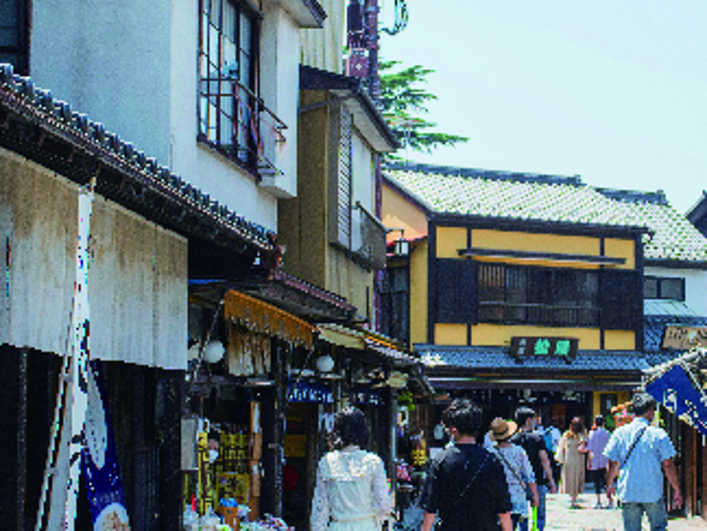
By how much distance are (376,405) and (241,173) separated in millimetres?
18572

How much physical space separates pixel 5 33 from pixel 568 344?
3372cm

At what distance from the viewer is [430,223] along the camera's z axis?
152 ft

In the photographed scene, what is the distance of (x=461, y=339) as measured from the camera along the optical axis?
46.4 metres

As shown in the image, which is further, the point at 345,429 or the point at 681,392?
the point at 681,392

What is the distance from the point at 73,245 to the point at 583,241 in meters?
39.5

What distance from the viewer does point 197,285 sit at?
1387cm

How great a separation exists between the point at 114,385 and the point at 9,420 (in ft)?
16.1

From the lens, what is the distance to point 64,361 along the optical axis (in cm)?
942

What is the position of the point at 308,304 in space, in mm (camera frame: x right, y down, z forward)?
(-482, 433, 17272)

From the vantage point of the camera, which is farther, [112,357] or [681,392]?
[681,392]

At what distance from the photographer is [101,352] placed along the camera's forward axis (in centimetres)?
1036

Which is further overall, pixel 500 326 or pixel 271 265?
pixel 500 326

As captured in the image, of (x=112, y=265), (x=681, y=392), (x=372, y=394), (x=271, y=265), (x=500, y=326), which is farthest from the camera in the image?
(x=500, y=326)

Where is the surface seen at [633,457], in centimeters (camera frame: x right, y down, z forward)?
(331, 228, 1811)

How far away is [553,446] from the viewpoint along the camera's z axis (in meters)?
41.2

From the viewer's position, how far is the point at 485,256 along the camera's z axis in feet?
153

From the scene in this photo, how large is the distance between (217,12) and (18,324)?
8.13 metres

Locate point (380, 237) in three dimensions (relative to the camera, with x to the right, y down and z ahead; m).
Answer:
(0.48, -0.49, 26.61)

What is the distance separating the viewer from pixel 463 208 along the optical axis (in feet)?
153

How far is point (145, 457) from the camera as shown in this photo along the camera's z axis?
46.4ft

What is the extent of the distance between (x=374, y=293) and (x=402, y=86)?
17.9 m

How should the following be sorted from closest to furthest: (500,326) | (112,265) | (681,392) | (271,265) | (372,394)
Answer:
(112,265) < (271,265) < (681,392) < (372,394) < (500,326)
